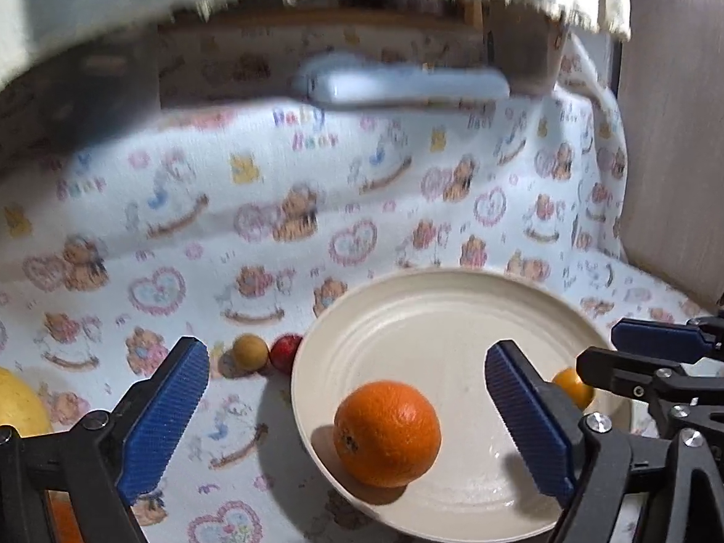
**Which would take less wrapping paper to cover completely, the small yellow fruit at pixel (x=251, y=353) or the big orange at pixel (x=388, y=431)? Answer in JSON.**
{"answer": "the small yellow fruit"}

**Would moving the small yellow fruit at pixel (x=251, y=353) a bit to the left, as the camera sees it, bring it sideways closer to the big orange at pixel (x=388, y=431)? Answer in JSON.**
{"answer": "no"}

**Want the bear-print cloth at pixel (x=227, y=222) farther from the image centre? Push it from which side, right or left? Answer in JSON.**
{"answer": "right"}

